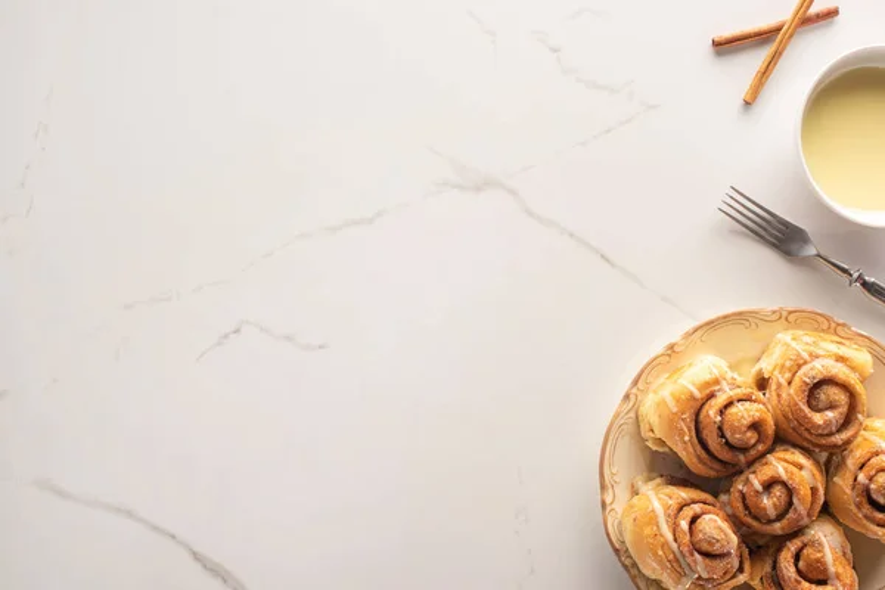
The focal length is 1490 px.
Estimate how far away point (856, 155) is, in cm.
85.6
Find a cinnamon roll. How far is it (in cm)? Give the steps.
Pixel: (707, 418)
Edges: (645, 397), (773, 441)
Apparent span = √((773 - 645)² + (441 - 397)²) = 135 px
Real span ≈ 7.5 cm
Distance from the camera = focal length × real span / apparent span = 1490 × 7.5 / 135 = 82.8 cm
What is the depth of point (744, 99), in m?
0.89
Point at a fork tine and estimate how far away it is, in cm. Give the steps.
Pixel: (763, 208)
Edges: (732, 186), (789, 226)
Apparent span = √((789 - 732)² + (226 - 186)²) = 70 px
Real span ≈ 4.1 cm
Distance from the camera = focal length × real span / apparent span = 1490 × 4.1 / 70 = 87.3 cm
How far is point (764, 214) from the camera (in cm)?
88.9
